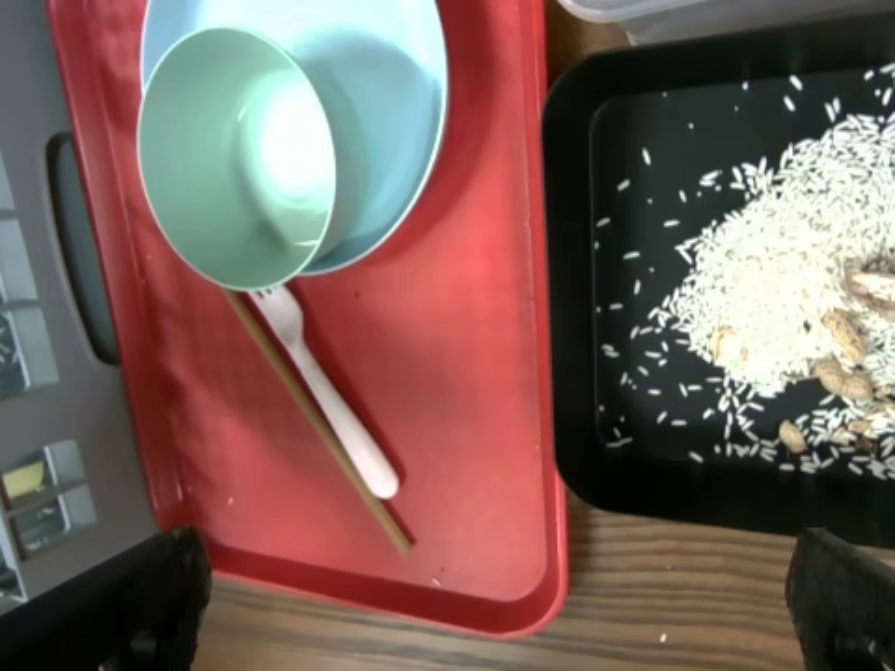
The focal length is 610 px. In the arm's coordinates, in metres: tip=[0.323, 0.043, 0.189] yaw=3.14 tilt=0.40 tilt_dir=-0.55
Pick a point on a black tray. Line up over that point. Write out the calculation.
Black tray: at (625, 95)
Spot straight below the gripper: (647, 321)
Error right in the picture ~ -0.014 m
Error up in the picture ~ 0.097 m
Picture right, in the arm's axes = (cos(yaw), sin(yaw)) = (cos(3.14), sin(3.14)) = (-1.000, 0.002)
Picture up, in the arm's axes = (-sin(yaw), cos(yaw)) = (-0.002, -1.000)
Move = error right * picture right + error up * picture up = -0.014 * (-1.000, 0.002) + 0.097 * (-0.002, -1.000) = (0.014, -0.097) m
Target = tip + move = (0.323, 0.043) + (0.014, -0.097) = (0.337, -0.054) m
Distance to move = sqrt(0.014**2 + (-0.097)**2) = 0.098 m
Lined up before the move (within 0.02 m)? 0.098 >= 0.02, so no
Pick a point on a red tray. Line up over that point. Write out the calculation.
Red tray: at (426, 319)
Spot straight below the gripper: (647, 321)
Error right in the picture ~ -0.113 m
Error up in the picture ~ -0.008 m
Picture right, in the arm's axes = (cos(yaw), sin(yaw)) = (cos(3.14), sin(3.14)) = (-1.000, 0.002)
Picture up, in the arm's axes = (-sin(yaw), cos(yaw)) = (-0.002, -1.000)
Move = error right * picture right + error up * picture up = -0.113 * (-1.000, 0.002) + (-0.008) * (-0.002, -1.000) = (0.113, 0.008) m
Target = tip + move = (0.323, 0.043) + (0.113, 0.008) = (0.436, 0.051) m
Distance to move = sqrt(0.113**2 + 0.008**2) = 0.113 m
Lined up before the move (within 0.02 m)? 0.113 >= 0.02, so no
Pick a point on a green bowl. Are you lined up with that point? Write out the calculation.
Green bowl: at (235, 140)
Spot straight below the gripper: (647, 321)
Error right in the picture ~ -0.223 m
Error up in the picture ~ 0.085 m
Picture right, in the arm's axes = (cos(yaw), sin(yaw)) = (cos(3.14), sin(3.14)) = (-1.000, 0.002)
Picture up, in the arm's axes = (-sin(yaw), cos(yaw)) = (-0.002, -1.000)
Move = error right * picture right + error up * picture up = -0.223 * (-1.000, 0.002) + 0.085 * (-0.002, -1.000) = (0.223, -0.085) m
Target = tip + move = (0.323, 0.043) + (0.223, -0.085) = (0.546, -0.042) m
Distance to move = sqrt(0.223**2 + (-0.085)**2) = 0.239 m
Lined up (within 0.02 m)? 0.239 >= 0.02, so no
